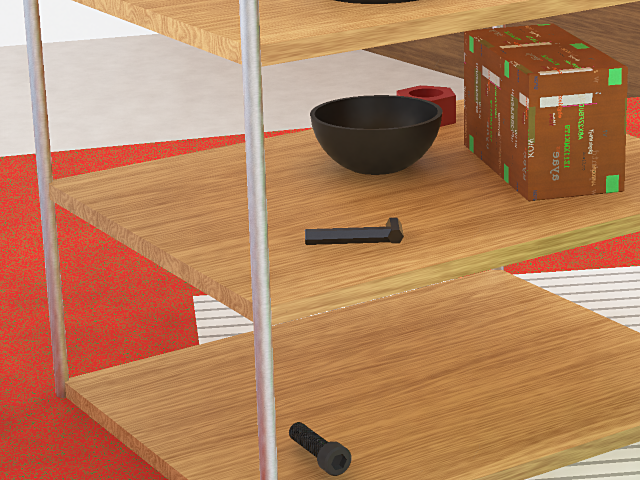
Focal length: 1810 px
**Question:** i need the depth for the box at [545, 111]
**Answer:** 108.5 centimeters

**Question:** Straight-line distance, the bolt at [322, 449] to the box at [545, 111]?
**Answer:** 24.2 centimeters

**Question:** What's the depth to the hex key at [356, 234]?
**Answer:** 103.5 centimeters

